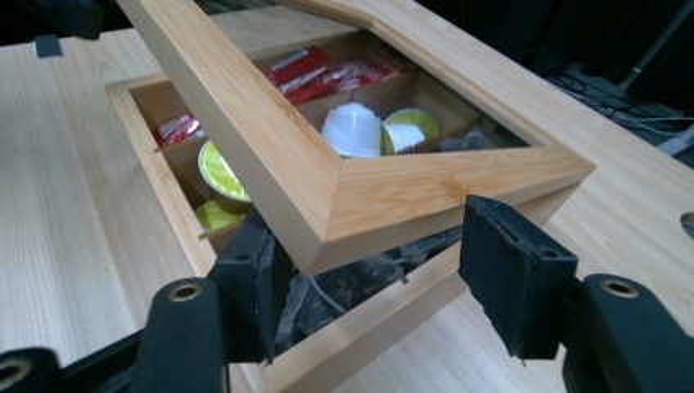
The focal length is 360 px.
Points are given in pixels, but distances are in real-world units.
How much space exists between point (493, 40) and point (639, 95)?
2.748 feet

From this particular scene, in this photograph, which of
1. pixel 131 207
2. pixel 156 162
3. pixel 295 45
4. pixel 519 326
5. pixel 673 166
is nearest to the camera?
pixel 519 326

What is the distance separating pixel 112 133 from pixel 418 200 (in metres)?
0.309

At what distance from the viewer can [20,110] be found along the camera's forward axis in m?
0.312

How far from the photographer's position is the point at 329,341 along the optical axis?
144 millimetres

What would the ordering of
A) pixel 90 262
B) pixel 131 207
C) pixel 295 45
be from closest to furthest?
pixel 90 262 < pixel 131 207 < pixel 295 45

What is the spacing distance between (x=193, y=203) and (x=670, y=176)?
45.6cm

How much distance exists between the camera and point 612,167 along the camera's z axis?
0.363 metres

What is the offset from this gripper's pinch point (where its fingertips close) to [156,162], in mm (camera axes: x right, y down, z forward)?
(-113, -27, 81)

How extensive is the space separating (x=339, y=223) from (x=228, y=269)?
2.6 cm

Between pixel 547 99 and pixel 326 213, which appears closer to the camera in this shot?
pixel 326 213

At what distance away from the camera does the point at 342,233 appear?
0.262ft

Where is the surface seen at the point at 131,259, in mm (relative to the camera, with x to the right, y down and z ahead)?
(-142, 41, 235)

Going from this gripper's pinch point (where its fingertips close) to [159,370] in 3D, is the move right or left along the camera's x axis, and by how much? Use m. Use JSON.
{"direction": "left", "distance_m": 0.034}

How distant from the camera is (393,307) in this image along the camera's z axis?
158 mm

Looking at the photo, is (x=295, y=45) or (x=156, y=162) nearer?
(x=156, y=162)

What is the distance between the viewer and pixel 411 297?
162 millimetres

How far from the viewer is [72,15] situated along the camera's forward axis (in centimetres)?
19.5

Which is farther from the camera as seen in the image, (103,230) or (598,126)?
(598,126)

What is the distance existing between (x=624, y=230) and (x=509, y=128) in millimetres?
157

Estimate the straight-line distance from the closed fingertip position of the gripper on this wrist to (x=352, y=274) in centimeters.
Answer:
6.8

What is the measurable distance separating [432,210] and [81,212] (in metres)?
0.264

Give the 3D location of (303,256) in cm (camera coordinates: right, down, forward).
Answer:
(-0.9, 1.3, 8.0)

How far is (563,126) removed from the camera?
40.1 centimetres

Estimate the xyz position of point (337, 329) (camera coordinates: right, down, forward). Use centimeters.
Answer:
(-0.3, 5.5, 14.8)

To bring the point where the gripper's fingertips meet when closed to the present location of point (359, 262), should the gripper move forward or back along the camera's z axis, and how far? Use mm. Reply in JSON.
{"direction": "forward", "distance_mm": 67}

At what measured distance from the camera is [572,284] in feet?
0.224
